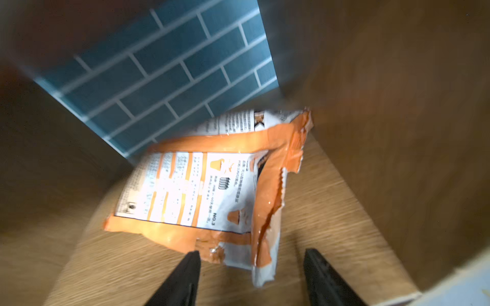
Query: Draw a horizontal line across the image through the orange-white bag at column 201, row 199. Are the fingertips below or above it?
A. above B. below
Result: B
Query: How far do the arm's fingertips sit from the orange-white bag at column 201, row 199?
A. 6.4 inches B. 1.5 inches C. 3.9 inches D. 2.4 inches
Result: D
